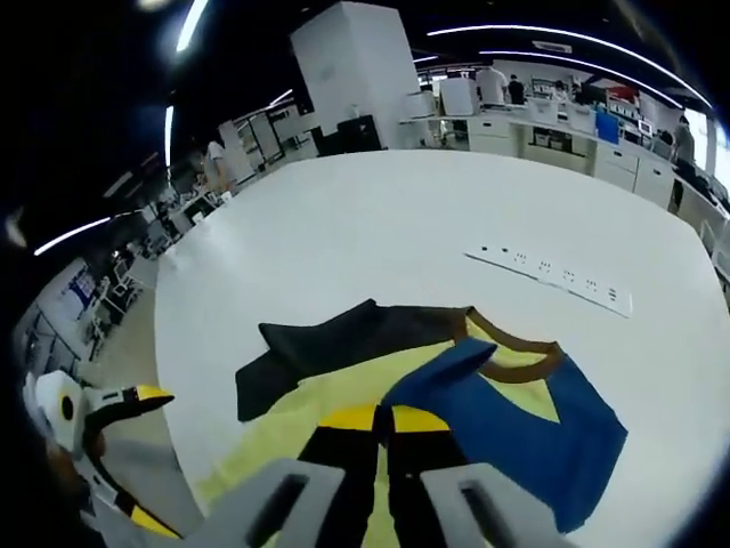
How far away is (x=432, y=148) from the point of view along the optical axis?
2.156 meters

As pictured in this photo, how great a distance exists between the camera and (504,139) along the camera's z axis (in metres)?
1.527

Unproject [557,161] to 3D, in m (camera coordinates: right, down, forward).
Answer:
(2.695, -1.994, 2.469)

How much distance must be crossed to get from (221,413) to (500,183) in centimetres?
76.8

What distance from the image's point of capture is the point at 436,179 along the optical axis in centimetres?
61.4

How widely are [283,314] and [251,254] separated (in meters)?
0.305

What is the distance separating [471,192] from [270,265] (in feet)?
1.648

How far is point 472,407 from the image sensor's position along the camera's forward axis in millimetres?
185

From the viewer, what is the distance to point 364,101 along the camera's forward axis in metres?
1.954

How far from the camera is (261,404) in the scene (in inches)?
10.35

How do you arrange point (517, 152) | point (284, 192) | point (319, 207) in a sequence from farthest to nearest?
point (517, 152)
point (284, 192)
point (319, 207)

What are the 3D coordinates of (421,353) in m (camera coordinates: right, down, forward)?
(0.049, 0.068, 0.266)

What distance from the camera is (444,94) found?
1.556m

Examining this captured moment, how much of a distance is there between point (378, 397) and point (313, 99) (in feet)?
10.969

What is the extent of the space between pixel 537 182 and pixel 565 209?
161 millimetres

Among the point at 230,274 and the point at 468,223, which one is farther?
the point at 230,274

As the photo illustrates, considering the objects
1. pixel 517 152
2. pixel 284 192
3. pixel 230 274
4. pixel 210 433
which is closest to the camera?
pixel 210 433

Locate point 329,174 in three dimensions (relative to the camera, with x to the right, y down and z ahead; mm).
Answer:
(-212, -512, 925)

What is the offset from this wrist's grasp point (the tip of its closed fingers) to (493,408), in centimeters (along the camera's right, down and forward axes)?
(9.4, 5.0, 5.8)

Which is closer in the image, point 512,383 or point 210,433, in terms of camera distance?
point 512,383

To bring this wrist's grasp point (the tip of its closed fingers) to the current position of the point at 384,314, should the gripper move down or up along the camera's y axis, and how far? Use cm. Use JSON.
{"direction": "up", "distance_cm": 2.7}

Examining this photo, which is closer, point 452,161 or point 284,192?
point 452,161

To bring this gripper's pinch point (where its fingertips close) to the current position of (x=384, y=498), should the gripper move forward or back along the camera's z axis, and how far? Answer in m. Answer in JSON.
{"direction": "forward", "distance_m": 0.035}

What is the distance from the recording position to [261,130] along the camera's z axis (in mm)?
4455

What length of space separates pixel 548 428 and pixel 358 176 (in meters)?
0.871

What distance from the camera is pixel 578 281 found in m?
0.271

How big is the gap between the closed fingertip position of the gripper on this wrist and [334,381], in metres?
0.158
